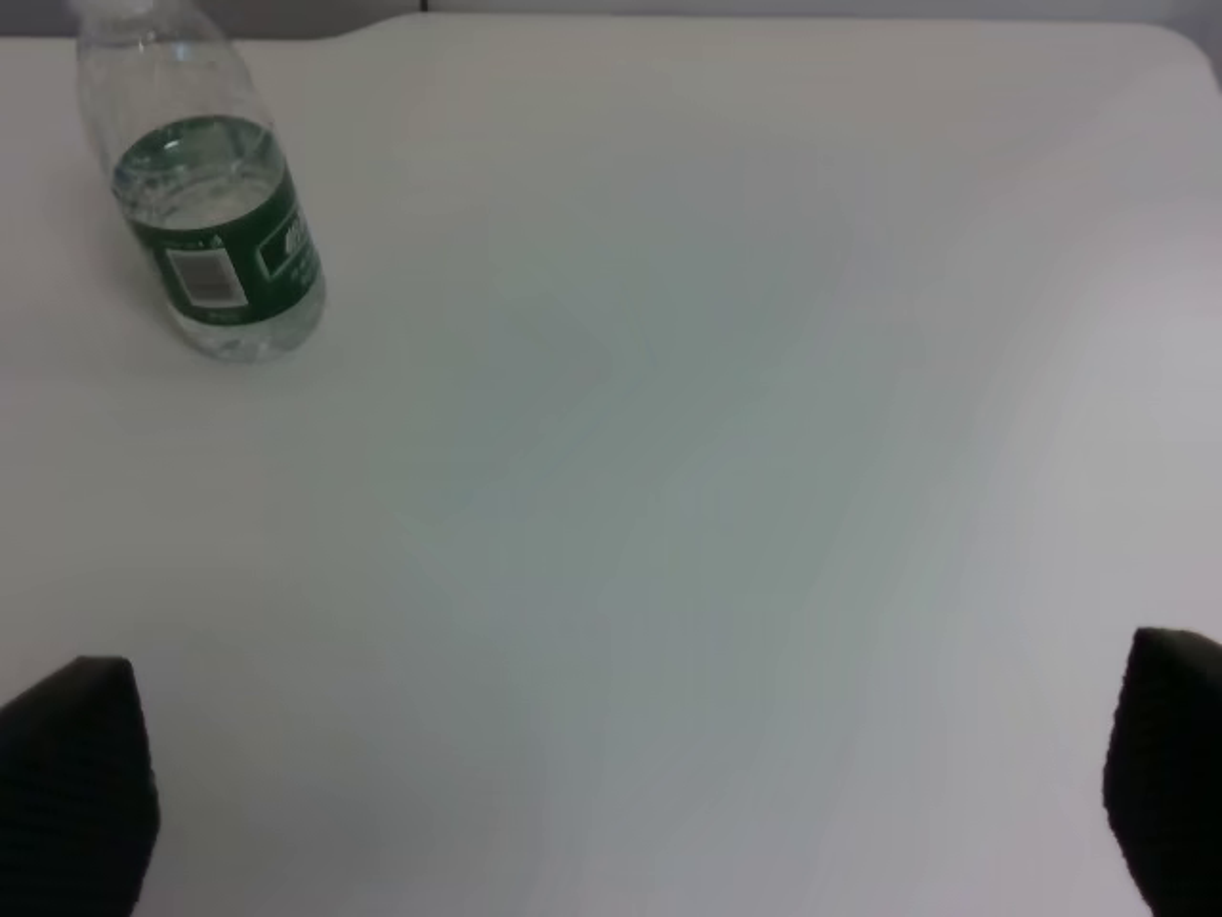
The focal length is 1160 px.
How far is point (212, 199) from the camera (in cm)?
39.1
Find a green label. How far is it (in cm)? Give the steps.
Pixel: (243, 268)
Opposite edges: (176, 122), (262, 320)
Size in the image = √((262 - 176)² + (320 - 122)²) = 216 px
True size ≈ 7.9 cm
Distance from the camera = focal length × true size / size in the image = 1160 × 7.9 / 216 = 42.4 cm
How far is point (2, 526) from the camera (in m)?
0.380
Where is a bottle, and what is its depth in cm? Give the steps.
Pixel: (180, 132)
Opposite edges: (121, 204), (273, 133)
Size in the image = √((273 - 121)² + (204 - 133)²) = 168 px
True size ≈ 5.5 cm
Distance from the camera = focal length × true size / size in the image = 1160 × 5.5 / 168 = 38.0 cm
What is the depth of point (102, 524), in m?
0.382
